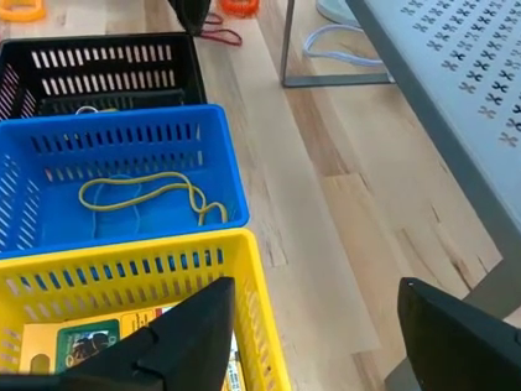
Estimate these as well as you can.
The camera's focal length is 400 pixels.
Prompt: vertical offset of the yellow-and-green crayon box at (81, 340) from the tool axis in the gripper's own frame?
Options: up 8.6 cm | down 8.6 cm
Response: down 8.6 cm

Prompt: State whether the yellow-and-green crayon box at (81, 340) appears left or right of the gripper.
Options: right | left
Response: left

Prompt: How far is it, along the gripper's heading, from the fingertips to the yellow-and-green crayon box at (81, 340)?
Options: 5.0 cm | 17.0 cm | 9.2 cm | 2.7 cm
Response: 9.2 cm

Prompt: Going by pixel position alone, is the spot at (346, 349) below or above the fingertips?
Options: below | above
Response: below

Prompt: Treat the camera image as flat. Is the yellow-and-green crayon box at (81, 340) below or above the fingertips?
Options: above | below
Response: below

